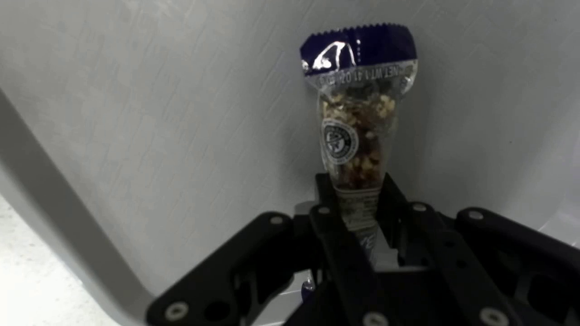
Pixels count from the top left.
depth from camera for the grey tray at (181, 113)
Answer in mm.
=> 156 mm
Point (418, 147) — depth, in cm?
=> 17.2 cm
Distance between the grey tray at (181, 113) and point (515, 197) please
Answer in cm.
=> 19.2 cm
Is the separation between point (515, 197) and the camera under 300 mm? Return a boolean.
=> True
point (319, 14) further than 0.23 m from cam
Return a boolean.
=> False
